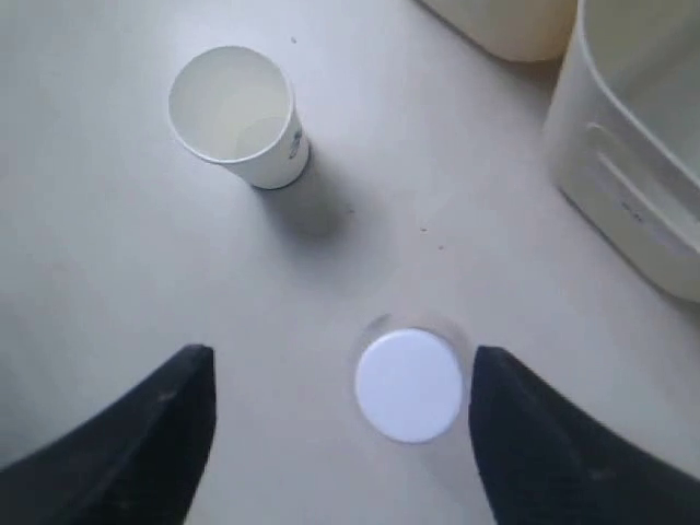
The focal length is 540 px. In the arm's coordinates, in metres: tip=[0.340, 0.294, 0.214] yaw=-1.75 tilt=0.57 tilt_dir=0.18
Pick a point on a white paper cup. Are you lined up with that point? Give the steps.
White paper cup: pixel (234, 117)
Going straight down, the gripper lands at: (388, 364)
Offset right in the picture ≈ -0.123 m
Offset up in the picture ≈ 0.155 m
Picture right, in the arm's axes = (cos(yaw), sin(yaw)) = (cos(-1.75), sin(-1.75)) = (-0.178, -0.984)
Picture up, in the arm's axes = (-sin(yaw), cos(yaw)) = (0.984, -0.178)
Move = offset right × picture right + offset up × picture up = -0.123 × (-0.178, -0.984) + 0.155 × (0.984, -0.178) = (0.174, 0.093) m
New position = tip + move = (0.340, 0.294) + (0.174, 0.093) = (0.514, 0.387) m
Distance to move = √(0.174² + 0.093²) = 0.197 m
Lined up (within 0.02 m)? 0.197 ≥ 0.02, so no
